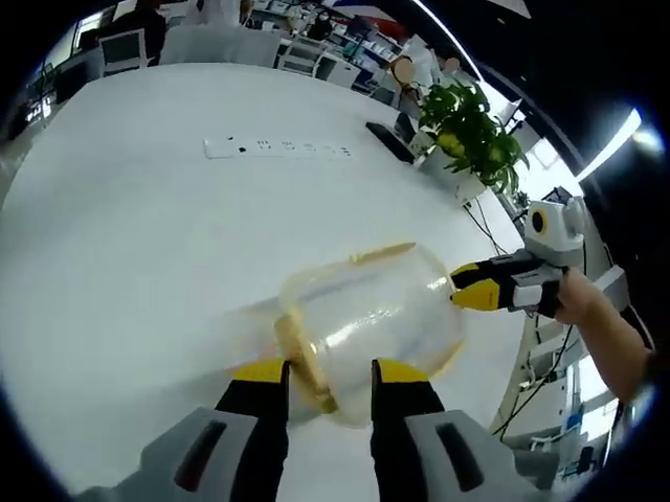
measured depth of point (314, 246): 247 millimeters.
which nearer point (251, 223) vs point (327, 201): Point (251, 223).
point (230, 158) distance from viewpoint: 255 millimeters.
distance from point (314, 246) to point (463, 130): 520 millimeters.
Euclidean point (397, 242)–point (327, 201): 122 millimeters.
